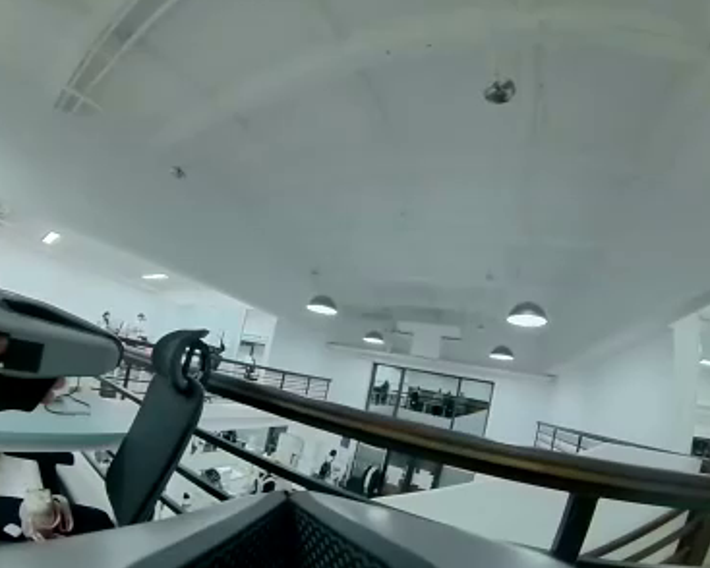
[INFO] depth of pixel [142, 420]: 643 millimetres.
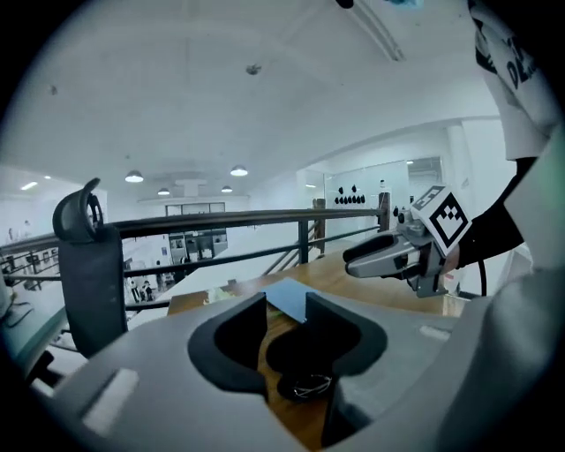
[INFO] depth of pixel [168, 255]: 4642 millimetres.
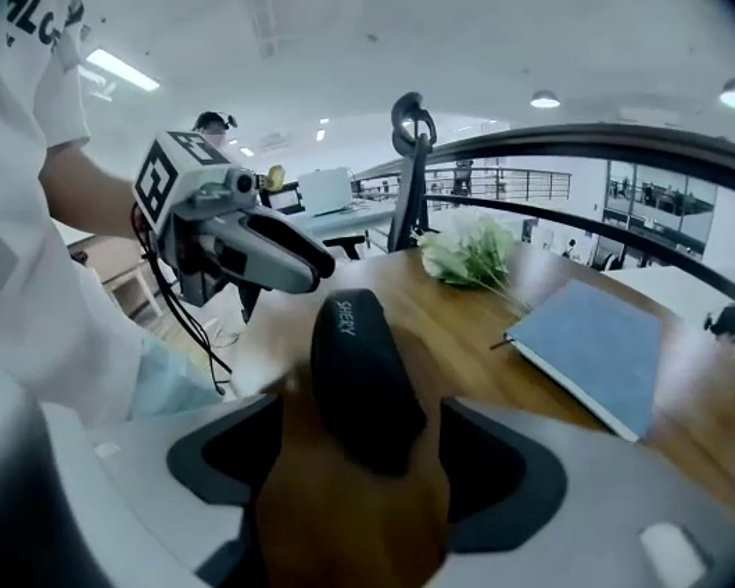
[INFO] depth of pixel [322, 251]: 195 millimetres.
